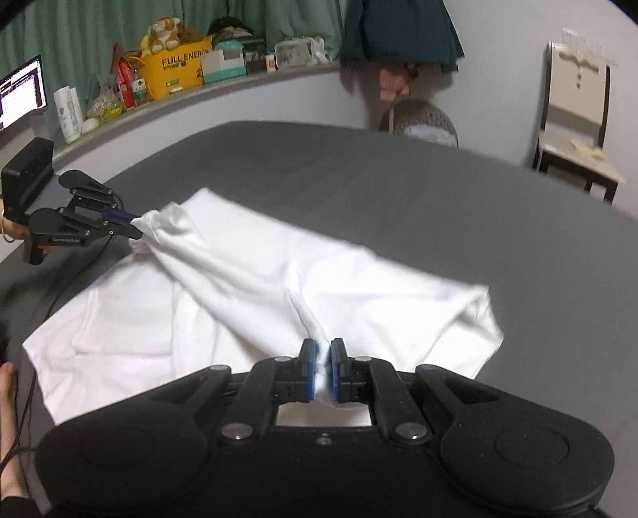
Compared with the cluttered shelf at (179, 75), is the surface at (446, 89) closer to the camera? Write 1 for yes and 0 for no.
0
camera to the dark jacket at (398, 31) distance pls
92.6 centimetres
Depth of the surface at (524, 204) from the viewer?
30.9 centimetres
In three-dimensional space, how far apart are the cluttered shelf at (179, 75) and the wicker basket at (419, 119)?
122.4 centimetres
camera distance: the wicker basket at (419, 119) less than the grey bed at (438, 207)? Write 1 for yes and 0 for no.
0
